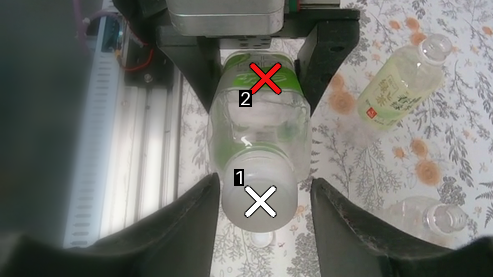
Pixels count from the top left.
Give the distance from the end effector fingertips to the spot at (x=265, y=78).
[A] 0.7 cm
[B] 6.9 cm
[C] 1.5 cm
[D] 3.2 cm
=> [B] 6.9 cm
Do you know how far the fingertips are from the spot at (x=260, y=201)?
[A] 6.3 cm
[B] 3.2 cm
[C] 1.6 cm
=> [C] 1.6 cm
